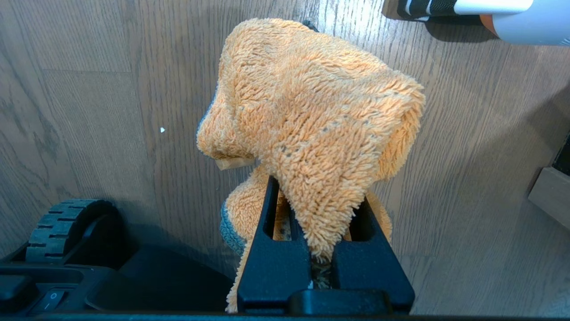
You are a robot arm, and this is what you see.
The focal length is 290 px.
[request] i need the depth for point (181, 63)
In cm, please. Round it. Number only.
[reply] 39
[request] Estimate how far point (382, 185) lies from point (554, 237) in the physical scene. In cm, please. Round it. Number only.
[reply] 34
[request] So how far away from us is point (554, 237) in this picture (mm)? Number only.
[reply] 499
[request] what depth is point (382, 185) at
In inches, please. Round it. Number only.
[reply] 18
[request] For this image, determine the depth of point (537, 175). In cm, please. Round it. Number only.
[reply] 45
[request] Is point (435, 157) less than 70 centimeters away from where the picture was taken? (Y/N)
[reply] Y
